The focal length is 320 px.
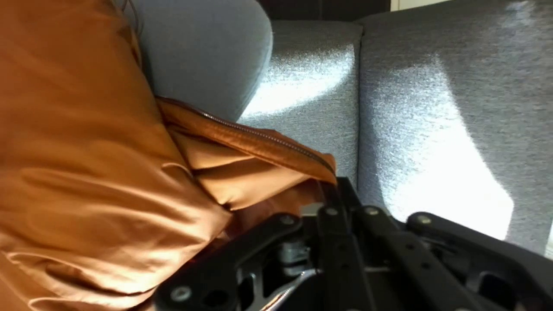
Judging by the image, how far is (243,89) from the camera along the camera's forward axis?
269 mm

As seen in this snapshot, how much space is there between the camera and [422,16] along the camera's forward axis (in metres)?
0.64

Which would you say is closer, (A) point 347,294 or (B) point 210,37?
(A) point 347,294

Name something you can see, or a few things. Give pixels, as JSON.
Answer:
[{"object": "jersey", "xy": [86, 150]}]

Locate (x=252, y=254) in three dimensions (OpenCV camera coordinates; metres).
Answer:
(-0.008, 0.030, 0.100)

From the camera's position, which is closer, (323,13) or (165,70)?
(165,70)

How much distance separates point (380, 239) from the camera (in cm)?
10.5

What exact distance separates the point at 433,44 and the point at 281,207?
0.57 m

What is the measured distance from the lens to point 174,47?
0.29 m

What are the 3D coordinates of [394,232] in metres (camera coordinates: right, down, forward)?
(0.039, 0.025, 0.106)

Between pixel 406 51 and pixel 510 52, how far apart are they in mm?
180

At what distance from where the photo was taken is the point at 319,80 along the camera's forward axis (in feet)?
2.50

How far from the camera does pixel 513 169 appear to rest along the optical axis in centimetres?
61.7

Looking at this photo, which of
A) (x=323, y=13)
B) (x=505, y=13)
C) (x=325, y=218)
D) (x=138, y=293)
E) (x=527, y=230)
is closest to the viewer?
(x=325, y=218)

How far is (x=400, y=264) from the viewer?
91mm

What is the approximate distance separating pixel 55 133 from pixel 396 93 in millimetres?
658

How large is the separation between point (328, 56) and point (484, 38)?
1.030ft

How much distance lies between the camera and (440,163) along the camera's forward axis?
2.195ft
